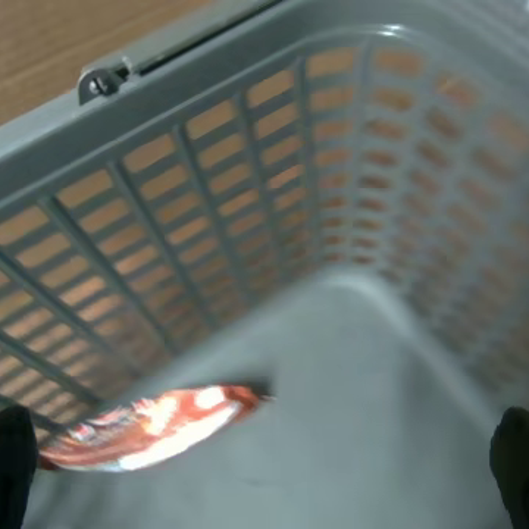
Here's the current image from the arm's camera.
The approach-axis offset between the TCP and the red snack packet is 19.6 cm.
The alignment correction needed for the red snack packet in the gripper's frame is 9.6 cm left and 20.3 cm down.
